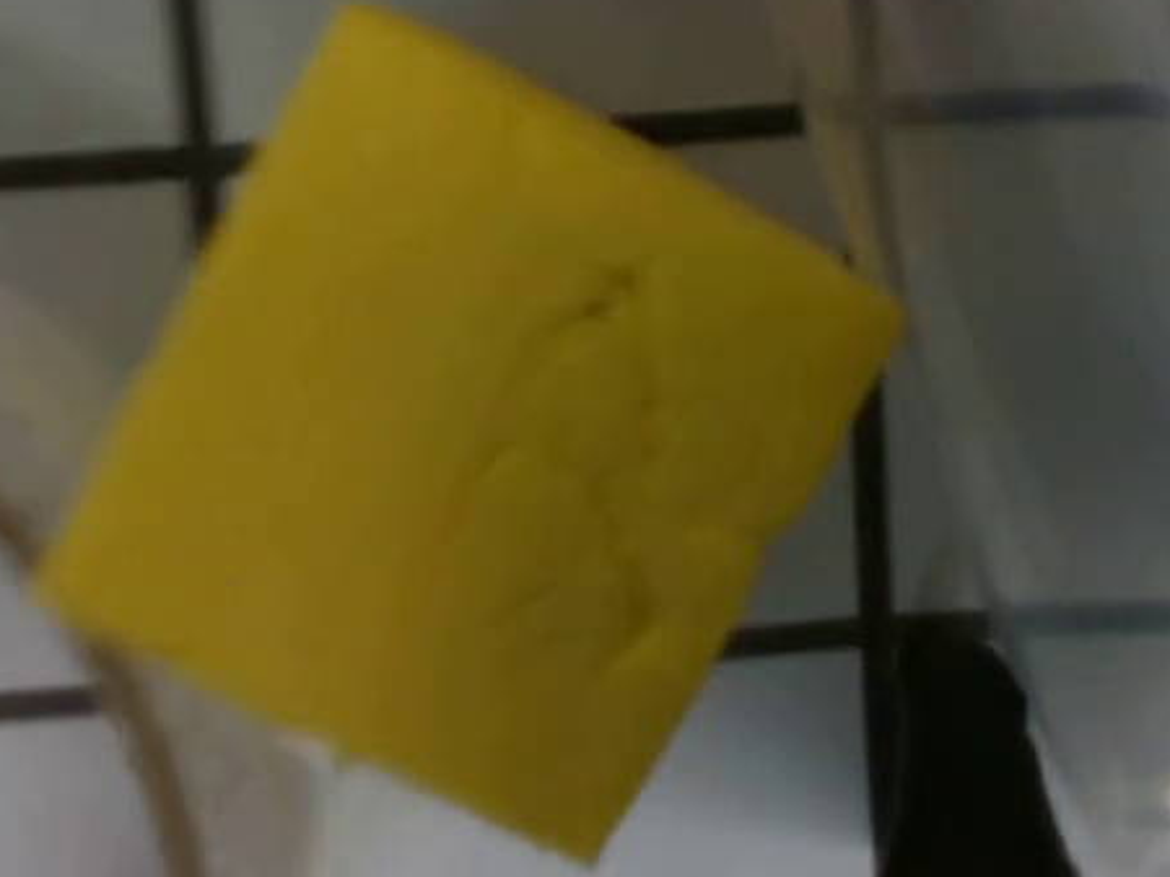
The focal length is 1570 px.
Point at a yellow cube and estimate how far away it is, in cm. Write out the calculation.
Pixel: (478, 556)
Edge pixels: (312, 736), (632, 139)
Size in the image = sqrt((632 - 312)**2 + (736 - 139)**2) = 677 px
Actual size ~ 3.7 cm
Distance from the camera = focal length * actual size / size in the image = 1570 * 3.7 / 677 = 8.6 cm
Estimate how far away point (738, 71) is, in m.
0.118
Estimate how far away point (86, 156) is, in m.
0.116
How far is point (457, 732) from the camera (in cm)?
8.8
